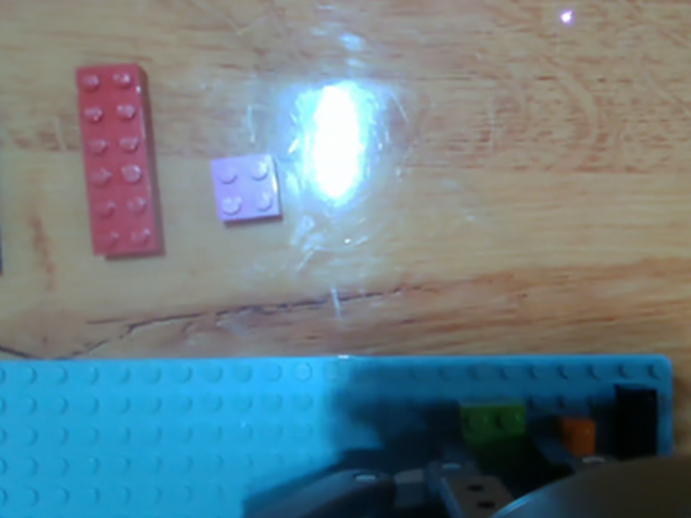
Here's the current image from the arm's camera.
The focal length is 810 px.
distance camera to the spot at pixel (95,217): 20.9 centimetres.
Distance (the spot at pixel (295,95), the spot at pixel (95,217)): 6.1 centimetres.
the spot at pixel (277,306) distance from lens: 21.8 centimetres.
